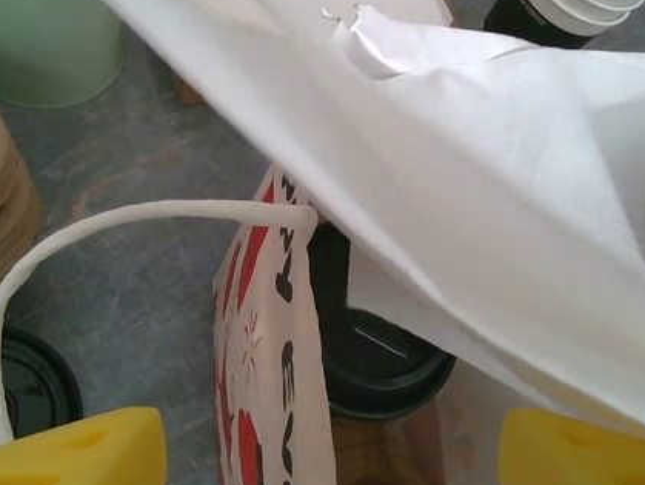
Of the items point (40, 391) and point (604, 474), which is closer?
point (604, 474)

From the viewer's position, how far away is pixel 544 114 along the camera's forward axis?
0.176 m

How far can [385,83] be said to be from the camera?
158 millimetres

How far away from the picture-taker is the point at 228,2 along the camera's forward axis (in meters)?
0.402

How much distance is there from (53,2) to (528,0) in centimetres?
31.2

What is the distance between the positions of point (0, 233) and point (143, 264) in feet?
0.351

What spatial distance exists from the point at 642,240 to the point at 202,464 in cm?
25.8

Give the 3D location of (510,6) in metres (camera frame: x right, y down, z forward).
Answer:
(0.140, -0.175, 0.441)

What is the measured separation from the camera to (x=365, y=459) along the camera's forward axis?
1.082ft

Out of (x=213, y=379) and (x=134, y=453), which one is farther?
(x=213, y=379)

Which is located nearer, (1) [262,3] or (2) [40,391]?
(2) [40,391]

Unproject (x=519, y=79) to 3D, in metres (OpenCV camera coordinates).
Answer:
(0.057, -0.047, 0.173)

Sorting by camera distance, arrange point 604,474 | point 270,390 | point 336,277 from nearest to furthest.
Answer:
point 604,474
point 270,390
point 336,277

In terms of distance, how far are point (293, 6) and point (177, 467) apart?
1.005 feet

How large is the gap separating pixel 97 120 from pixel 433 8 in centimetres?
25.5

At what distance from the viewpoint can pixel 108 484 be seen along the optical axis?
74mm

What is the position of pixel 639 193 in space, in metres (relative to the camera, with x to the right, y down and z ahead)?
(0.104, -0.016, 0.197)

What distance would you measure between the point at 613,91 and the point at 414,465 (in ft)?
0.753

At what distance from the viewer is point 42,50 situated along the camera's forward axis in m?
0.337

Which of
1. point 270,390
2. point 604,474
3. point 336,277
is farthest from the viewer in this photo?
point 336,277

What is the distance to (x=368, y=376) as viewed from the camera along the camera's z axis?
24.3cm

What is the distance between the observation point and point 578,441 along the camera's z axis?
80 millimetres

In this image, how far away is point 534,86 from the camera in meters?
0.175
